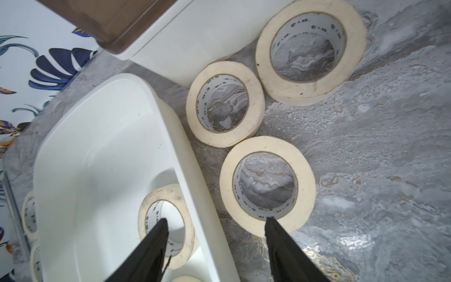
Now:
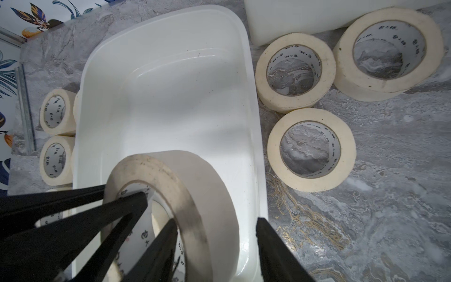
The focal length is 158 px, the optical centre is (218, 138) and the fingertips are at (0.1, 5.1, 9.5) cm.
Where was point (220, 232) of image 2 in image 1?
out of view
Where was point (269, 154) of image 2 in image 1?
[225, 203]
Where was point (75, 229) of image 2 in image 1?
out of view
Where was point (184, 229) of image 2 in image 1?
out of view
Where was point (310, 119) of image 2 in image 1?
[253, 151]
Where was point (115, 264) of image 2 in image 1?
out of view
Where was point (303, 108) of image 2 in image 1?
[244, 141]
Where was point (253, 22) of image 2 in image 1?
[161, 73]
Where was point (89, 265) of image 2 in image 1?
out of view
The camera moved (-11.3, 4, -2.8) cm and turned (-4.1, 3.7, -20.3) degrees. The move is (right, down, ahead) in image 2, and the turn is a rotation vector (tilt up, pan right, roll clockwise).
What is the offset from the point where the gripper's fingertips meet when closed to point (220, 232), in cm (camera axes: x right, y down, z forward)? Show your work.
Match in image 1: out of view, so can't triangulate
Depth by eye ≈ 8.8 cm
Right of the camera ≈ 0.1 cm
Down from the camera ≈ 4.9 cm
From the fingertips = (right, down, depth) - fingertips = (0.1, 4.9, 8.8) - (0.1, 5.1, 9.5) = (0.0, -0.2, -0.7) cm
If I closed now, would that point be between the fingertips? yes
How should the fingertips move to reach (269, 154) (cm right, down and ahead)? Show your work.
Match in image 1: (225, 203)
Lens distortion: small
With the camera's turn undone = (225, 203) rotated by (4.1, -3.7, 20.3) degrees = (194, 187)
Shift in x = 194 - 269 = -75 px
Pixels from centre = 194 - 218 = -24 px
Depth = (focal length * move right - pixels from centre * move ahead) / shift = (158 * (-11.3) - (-24) * (-2.8)) / (-75) = (-1785.4 - 67.2) / (-75) = -1852.6 / (-75) = 24.7 cm
Right of the camera = (x - centre x) * depth / focal length = (269 - 218) * 24.7 / 158 = 8.0 cm
Down from the camera = (y - centre y) * depth / focal length = (154 - 138) * 24.7 / 158 = 2.5 cm
From the fingertips = (right, down, depth) - fingertips = (8.0, 2.5, 24.7) - (0.1, 5.1, 9.5) = (7.9, -2.6, 15.2) cm
If I closed now, would that point be between the fingertips? no
